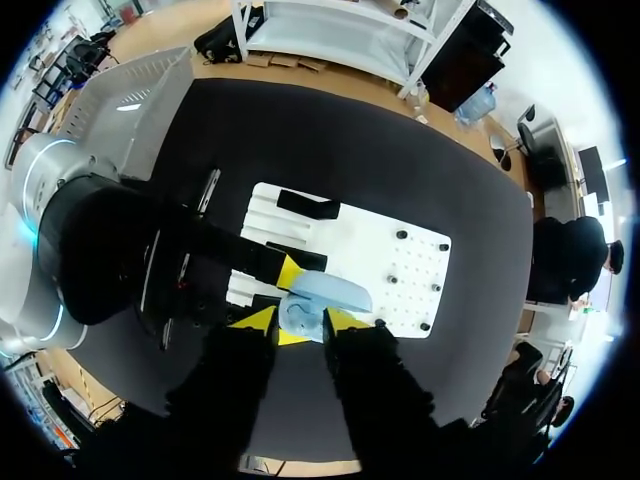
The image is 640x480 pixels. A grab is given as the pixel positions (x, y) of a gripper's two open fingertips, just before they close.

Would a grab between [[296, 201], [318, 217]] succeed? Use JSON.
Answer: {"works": false, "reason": "too_narrow"}

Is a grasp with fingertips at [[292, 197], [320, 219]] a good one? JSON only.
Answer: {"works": false, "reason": "too_narrow"}

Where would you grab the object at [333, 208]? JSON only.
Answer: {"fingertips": [[302, 225], [310, 191]]}

